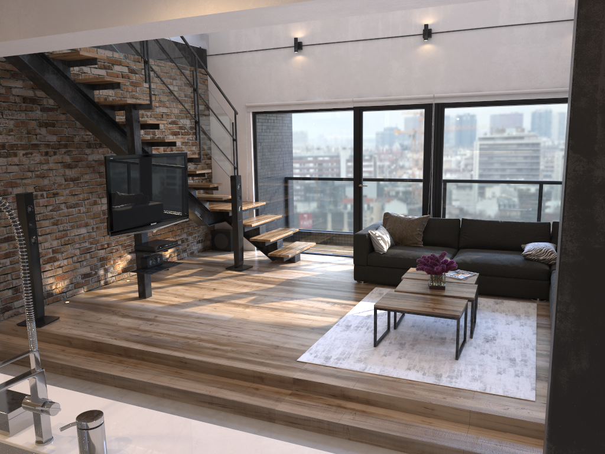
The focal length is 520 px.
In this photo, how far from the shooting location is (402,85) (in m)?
6.60

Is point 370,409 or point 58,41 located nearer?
point 58,41

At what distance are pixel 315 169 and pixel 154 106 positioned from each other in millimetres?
2296

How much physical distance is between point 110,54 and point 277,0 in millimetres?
4296

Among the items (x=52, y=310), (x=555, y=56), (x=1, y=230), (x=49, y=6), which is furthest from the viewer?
(x=555, y=56)

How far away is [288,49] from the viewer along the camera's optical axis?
7.13 meters

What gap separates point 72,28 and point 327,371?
106 inches

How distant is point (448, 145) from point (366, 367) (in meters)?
3.74

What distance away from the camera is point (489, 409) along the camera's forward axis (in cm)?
317

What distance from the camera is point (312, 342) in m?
4.28

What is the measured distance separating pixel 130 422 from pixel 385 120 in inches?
227

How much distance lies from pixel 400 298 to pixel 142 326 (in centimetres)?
231

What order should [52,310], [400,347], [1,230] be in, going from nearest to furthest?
1. [400,347]
2. [1,230]
3. [52,310]

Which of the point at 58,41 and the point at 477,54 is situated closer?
the point at 58,41

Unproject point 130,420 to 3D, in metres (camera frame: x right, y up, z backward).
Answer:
(-0.58, -0.63, -1.77)

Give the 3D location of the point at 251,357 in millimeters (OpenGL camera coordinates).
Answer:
(-391, -934, -4003)

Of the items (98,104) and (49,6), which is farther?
(98,104)

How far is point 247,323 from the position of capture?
4.76 m

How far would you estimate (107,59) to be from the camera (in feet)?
19.4

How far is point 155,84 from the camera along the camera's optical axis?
17.2ft

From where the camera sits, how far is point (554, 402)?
84 cm

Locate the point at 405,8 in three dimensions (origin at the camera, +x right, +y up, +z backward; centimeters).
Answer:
(48, 105, -244)

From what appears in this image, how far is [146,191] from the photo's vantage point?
5243 millimetres
